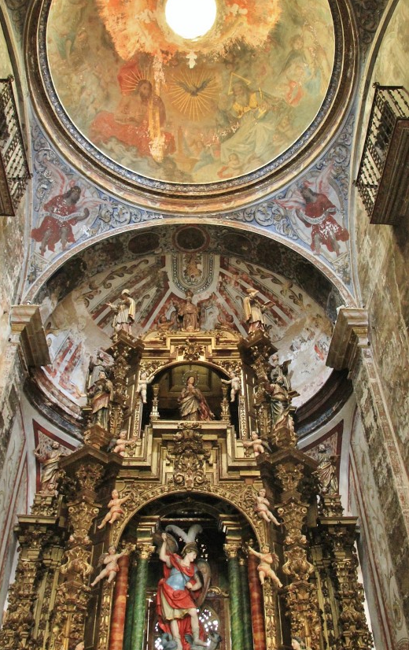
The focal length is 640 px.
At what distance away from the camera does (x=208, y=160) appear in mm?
15656

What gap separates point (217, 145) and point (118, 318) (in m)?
4.97

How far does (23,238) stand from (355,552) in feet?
29.7

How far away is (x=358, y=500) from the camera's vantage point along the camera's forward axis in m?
12.6

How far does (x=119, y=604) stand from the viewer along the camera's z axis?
33.7 feet

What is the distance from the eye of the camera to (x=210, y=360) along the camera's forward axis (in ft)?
46.4

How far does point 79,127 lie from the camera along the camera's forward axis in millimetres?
14697

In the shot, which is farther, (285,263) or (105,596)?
(285,263)

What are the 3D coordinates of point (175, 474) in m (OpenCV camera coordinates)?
(-0.53, 2.67, 11.54)

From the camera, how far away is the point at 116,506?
10.9 meters

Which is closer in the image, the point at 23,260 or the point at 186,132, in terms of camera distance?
the point at 23,260

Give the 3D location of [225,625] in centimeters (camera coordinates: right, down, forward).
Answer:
(35, 501, 1077)

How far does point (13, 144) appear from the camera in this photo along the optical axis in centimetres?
1214

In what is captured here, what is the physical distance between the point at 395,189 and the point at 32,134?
7.90m

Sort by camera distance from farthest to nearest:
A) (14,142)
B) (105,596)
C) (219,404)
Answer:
(219,404), (14,142), (105,596)

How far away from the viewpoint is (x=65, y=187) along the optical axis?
14.4 m

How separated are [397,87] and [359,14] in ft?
8.90

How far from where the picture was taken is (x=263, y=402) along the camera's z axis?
1319cm

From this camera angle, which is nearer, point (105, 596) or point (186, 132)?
point (105, 596)

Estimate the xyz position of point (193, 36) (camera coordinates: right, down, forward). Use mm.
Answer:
(-275, -6954, 15371)

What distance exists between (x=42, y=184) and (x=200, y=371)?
542cm

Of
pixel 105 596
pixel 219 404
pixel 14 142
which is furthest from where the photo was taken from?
pixel 219 404

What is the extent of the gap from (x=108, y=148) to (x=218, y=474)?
26.6 ft
